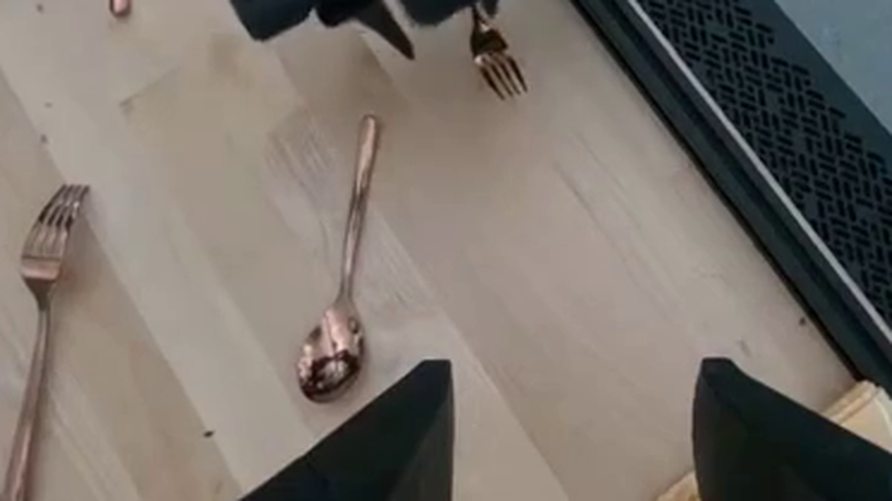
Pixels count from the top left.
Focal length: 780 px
(1) Left or right: where is the fork at [51, 228] relative to the jaws?
A: left
B: right
Solution: A
(2) Estimate how far the small spoon at [329, 365] sits to the left or right of the gripper tips.
A: left by 98 mm
B: right by 98 mm
Solution: A
(3) Is the fork at [51, 228] beyond where the jaws end up after a 490 mm advance along their pointing direction?
A: No
B: Yes
Solution: A
